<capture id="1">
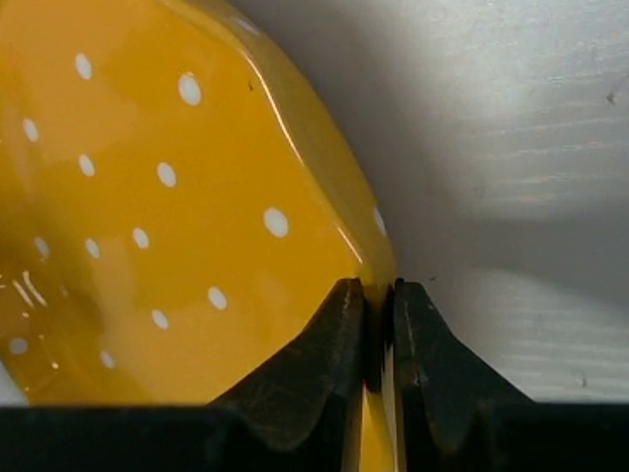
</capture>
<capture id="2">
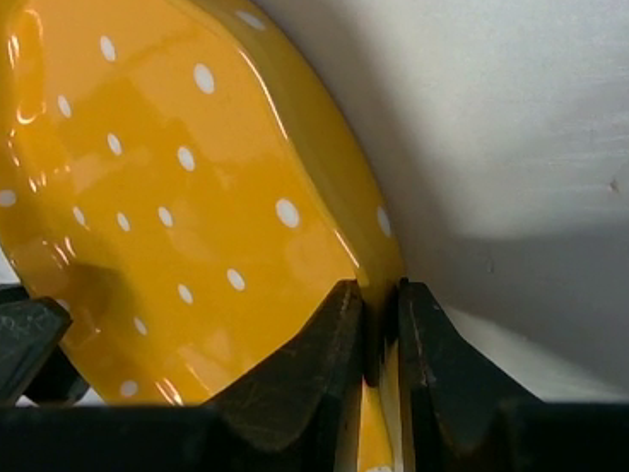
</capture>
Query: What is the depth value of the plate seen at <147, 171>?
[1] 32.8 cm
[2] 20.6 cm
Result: [2] 20.6 cm
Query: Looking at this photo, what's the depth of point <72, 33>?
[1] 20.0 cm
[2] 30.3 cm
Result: [1] 20.0 cm
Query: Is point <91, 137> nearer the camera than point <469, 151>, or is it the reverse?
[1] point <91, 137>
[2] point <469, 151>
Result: [2] point <469, 151>
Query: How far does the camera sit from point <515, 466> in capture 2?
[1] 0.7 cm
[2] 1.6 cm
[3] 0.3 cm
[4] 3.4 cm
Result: [4] 3.4 cm
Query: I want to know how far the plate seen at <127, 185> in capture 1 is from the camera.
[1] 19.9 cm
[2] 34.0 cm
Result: [1] 19.9 cm
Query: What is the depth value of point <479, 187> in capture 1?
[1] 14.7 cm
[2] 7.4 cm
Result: [1] 14.7 cm
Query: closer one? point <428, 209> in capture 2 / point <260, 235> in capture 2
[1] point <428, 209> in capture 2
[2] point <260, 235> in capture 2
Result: [1] point <428, 209> in capture 2
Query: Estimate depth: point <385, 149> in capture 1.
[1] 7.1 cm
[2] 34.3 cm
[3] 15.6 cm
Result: [3] 15.6 cm
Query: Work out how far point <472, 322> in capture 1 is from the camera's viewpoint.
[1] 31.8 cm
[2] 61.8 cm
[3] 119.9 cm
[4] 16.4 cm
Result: [4] 16.4 cm
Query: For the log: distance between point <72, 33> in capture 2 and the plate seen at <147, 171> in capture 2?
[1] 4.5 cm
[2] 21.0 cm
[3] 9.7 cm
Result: [1] 4.5 cm
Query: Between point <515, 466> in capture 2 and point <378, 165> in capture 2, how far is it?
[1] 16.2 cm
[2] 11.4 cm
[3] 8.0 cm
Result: [2] 11.4 cm
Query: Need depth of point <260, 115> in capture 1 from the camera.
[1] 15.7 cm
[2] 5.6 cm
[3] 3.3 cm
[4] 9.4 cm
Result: [1] 15.7 cm
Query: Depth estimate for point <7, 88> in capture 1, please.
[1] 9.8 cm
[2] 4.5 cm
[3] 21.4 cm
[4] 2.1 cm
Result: [3] 21.4 cm
